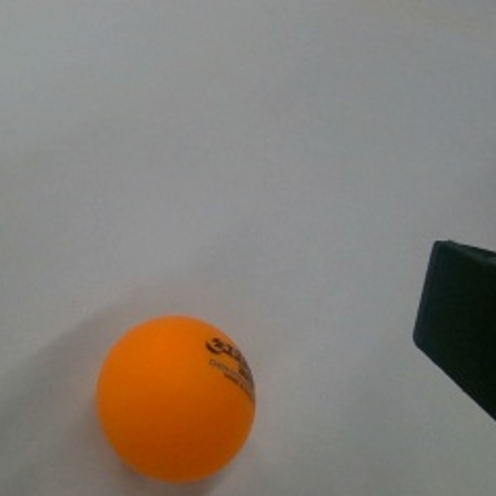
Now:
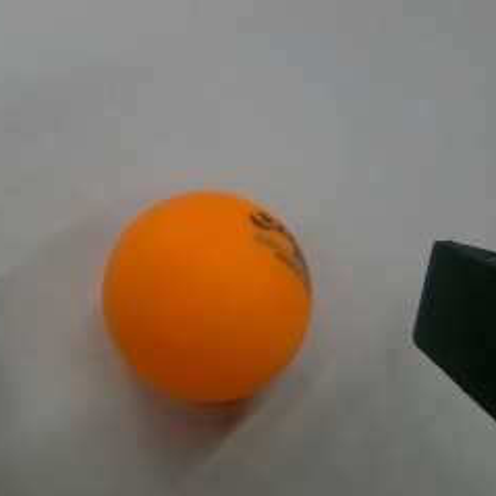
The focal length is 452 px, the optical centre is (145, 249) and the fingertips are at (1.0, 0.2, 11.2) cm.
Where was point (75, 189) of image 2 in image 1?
[72, 295]
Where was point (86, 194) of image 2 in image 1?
[83, 301]
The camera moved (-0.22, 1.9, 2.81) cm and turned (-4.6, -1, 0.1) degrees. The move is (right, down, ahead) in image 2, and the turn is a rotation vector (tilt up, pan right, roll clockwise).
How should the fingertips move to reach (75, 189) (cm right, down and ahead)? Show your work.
Match in image 1: (72, 295)
Lens distortion: small
Corrected for the turn = (72, 295) rotated by (4.6, 1, -0.1) degrees = (80, 259)
Parallax in y = 259 - 189 = 70 px
Pixels from centre = 259 - 249 = 10 px
Depth = (focal length · move down - pixels from centre · move ahead) / parallax = (452 · 1.9 - 10 · 2.81) / 70 = (858.8 - 28.1) / 70 = 830.7 / 70 = 11.9 cm
Right of the camera = (x - centre x) · depth / focal length = (75 - 145) · 11.9 / 452 = -1.8 cm
Down from the camera = (y - centre y) · depth / focal length = (189 - 249) · 11.9 / 452 = -1.6 cm
Offset = (right, down, depth) - fingertips = (-1.8, -1.6, 11.9) - (1.0, 0.2, 11.2) = (-2.8, -1.8, 0.7) cm
Between the fingers? maybe
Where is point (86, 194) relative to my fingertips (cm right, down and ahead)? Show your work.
Match in image 1: (83, 301)
Lens distortion: small
Corrected for the turn = (83, 301) rotated by (4.6, 1, -0.1) degrees = (91, 265)
Parallax in y = 265 - 194 = 71 px
Pixels from centre = 265 - 249 = 16 px
Depth = (focal length · move down - pixels from centre · move ahead) / parallax = (452 · 1.9 - 16 · 2.81) / 71 = (858.8 - 44.96) / 71 = 813.84 / 71 = 11.5 cm
Right of the camera = (x - centre x) · depth / focal length = (86 - 145) · 11.5 / 452 = -1.5 cm
Down from the camera = (y - centre y) · depth / focal length = (194 - 249) · 11.5 / 452 = -1.4 cm
Offset = (right, down, depth) - fingertips = (-1.5, -1.4, 11.5) - (1.0, 0.2, 11.2) = (-2.5, -1.6, 0.3) cm
Between the fingers? maybe
